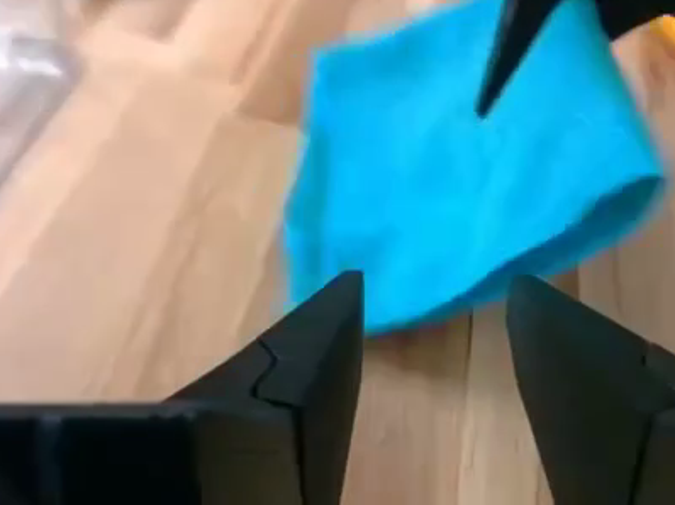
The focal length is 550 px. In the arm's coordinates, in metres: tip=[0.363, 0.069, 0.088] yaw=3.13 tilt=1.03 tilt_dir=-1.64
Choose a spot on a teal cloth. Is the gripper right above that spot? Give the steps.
Teal cloth: at (460, 166)
Where the gripper would land: (397, 445)
Error right in the image ≈ 0.025 m
Error up in the image ≈ 0.112 m
Image right, in the arm's axes = (cos(yaw), sin(yaw)) = (cos(3.13), sin(3.13)) = (-1.000, 0.012)
Image up, in the arm's axes = (-sin(yaw), cos(yaw)) = (-0.012, -1.000)
Move = error right × image right + error up × image up = 0.025 × (-1.000, 0.012) + 0.112 × (-0.012, -1.000) = (-0.026, -0.112) m
Target = tip + move = (0.363, 0.069) + (-0.026, -0.112) = (0.337, -0.043) m
Distance to move = √((-0.026)² + (-0.112)²) = 0.115 m
Lined up (within 0.02 m)? 0.115 ≥ 0.02, so no
